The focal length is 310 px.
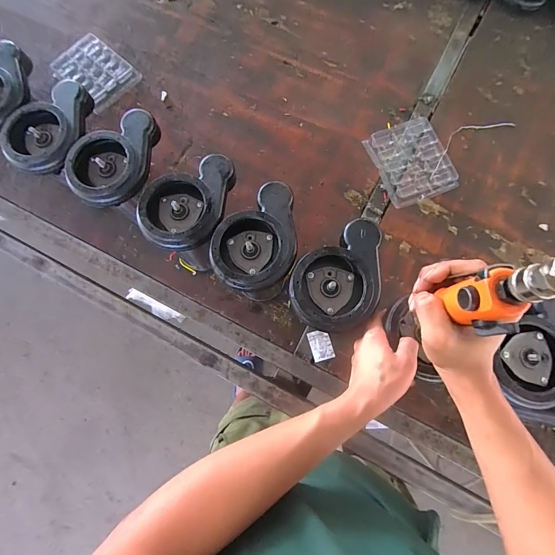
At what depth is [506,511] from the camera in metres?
0.278

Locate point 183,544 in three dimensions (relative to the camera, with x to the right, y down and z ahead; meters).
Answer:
(-0.077, 0.220, 0.259)

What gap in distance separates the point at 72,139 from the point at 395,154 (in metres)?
0.608

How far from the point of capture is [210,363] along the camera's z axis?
59.2 centimetres

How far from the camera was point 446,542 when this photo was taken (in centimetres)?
50.1

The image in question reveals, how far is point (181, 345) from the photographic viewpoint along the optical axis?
0.597m

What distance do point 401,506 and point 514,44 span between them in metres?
1.003

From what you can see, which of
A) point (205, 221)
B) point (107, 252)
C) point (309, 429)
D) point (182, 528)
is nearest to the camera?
point (182, 528)

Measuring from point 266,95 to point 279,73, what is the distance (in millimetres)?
65

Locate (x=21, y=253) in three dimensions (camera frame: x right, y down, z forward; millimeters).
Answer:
(-511, -47, 629)

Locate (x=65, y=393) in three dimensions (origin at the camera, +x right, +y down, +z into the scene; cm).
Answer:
(-95.2, 52.2, 141.2)

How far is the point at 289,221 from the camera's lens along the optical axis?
0.456m

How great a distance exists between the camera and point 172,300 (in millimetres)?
620

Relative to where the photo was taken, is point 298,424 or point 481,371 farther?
point 298,424

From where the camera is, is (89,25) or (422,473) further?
(89,25)

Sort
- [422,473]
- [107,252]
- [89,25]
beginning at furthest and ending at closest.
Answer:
[89,25] → [107,252] → [422,473]

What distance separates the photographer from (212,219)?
1.522 ft

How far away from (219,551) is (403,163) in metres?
0.696

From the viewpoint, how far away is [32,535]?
4.253 ft

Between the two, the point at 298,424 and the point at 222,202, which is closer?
the point at 298,424

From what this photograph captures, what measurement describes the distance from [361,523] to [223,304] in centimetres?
40.5

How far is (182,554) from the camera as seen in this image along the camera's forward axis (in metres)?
0.260

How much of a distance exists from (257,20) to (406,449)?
4.840ft
